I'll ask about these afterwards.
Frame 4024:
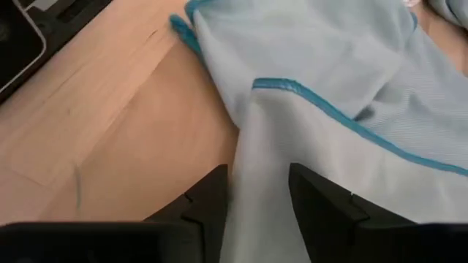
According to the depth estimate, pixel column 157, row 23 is 142 mm from the camera.
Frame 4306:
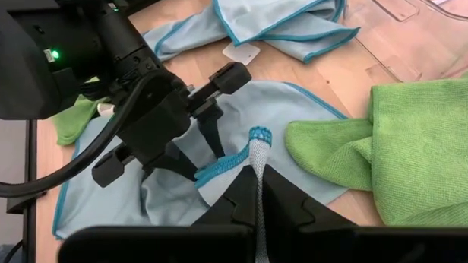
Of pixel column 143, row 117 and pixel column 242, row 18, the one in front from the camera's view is pixel column 143, row 117.
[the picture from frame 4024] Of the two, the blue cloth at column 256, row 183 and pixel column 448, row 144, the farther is pixel column 448, row 144.
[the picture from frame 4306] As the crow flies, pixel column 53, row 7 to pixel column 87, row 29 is 23 mm.
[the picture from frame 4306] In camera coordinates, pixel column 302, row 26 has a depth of 337 mm.
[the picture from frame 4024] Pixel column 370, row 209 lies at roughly 63 mm from the camera.
